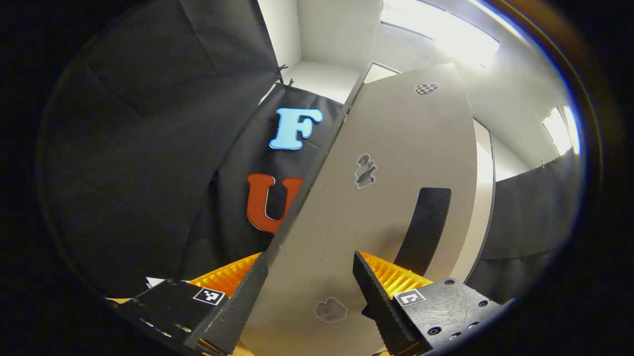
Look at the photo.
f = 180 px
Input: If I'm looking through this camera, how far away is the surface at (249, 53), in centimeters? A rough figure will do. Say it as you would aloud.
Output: Sixty-seven centimetres
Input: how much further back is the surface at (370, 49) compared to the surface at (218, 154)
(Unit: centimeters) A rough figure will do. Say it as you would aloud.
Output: Eighty centimetres
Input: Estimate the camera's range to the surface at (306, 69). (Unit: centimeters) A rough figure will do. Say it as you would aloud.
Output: Two hundred fifteen centimetres
